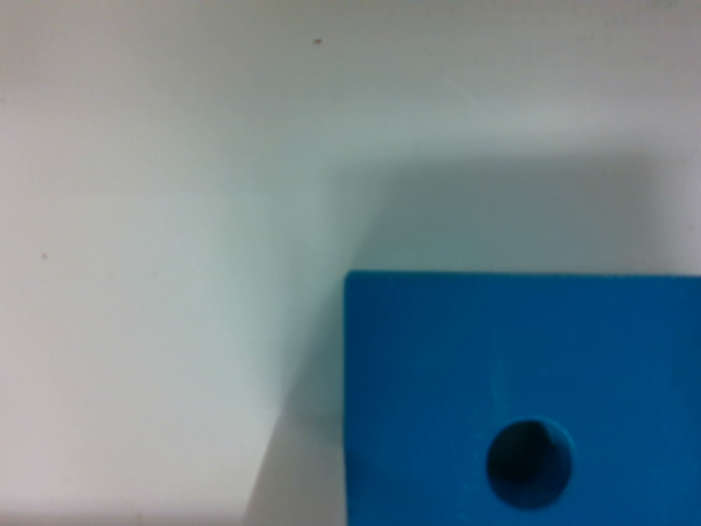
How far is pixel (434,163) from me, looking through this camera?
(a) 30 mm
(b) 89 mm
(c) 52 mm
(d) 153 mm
(d) 153 mm
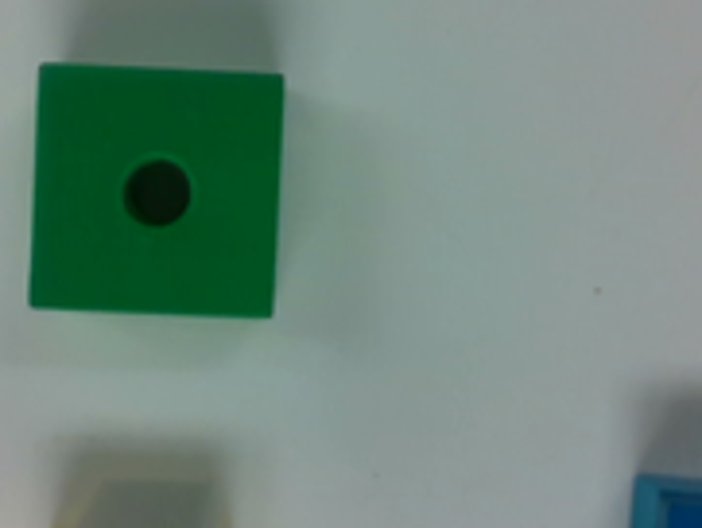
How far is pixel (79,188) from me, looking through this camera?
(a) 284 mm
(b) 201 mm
(a) 284 mm
